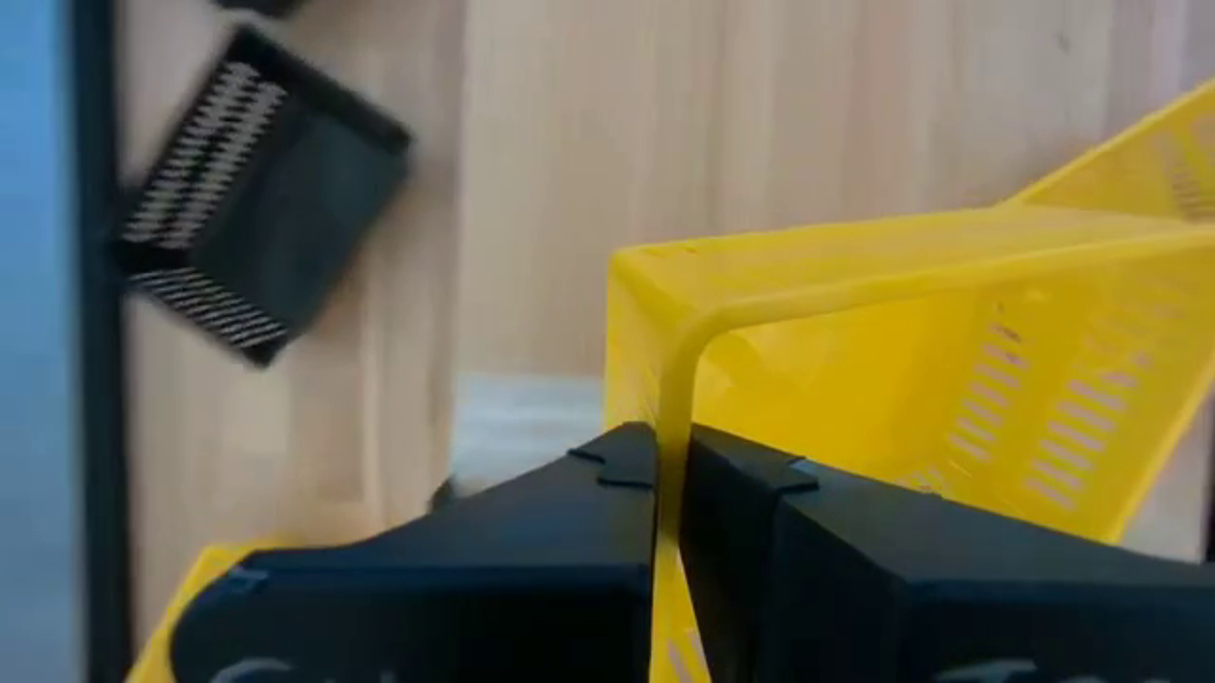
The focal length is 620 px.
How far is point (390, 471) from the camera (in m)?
0.40
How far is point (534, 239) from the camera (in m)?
0.25
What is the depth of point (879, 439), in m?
0.20
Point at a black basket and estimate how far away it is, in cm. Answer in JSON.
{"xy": [276, 173], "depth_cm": 38.5}
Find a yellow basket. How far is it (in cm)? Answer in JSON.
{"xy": [959, 351], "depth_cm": 19.3}
